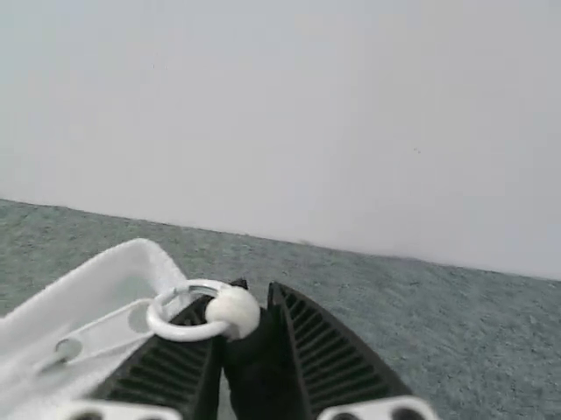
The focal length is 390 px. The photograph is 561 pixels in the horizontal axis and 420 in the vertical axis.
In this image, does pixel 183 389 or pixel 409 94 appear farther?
pixel 409 94

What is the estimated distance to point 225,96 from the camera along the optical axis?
354mm

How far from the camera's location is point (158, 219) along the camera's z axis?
1.481ft

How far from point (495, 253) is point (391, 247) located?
106 mm

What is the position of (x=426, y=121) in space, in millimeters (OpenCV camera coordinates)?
(123, -80, 353)

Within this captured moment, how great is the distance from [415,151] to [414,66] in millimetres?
81

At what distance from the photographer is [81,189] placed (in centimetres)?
44.4

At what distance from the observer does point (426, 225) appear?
1.369 ft

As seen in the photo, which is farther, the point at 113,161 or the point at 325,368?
the point at 113,161

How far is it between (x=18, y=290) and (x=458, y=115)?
0.426m

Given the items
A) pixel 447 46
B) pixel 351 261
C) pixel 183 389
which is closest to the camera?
pixel 183 389

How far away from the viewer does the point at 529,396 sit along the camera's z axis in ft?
0.934

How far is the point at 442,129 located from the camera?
1.166ft

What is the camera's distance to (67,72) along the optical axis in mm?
360

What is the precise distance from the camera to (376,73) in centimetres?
33.3

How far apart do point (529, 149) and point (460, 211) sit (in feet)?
0.274

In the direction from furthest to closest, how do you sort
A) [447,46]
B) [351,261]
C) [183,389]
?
[351,261]
[447,46]
[183,389]

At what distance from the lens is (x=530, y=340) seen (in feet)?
1.064

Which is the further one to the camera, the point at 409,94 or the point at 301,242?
the point at 301,242

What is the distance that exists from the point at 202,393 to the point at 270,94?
301mm

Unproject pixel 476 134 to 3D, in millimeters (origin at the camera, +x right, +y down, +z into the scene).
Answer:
(168, -68, 354)

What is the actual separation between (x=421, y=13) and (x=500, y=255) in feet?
0.852

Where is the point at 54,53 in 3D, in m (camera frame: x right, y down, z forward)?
(-0.207, -0.139, 0.351)
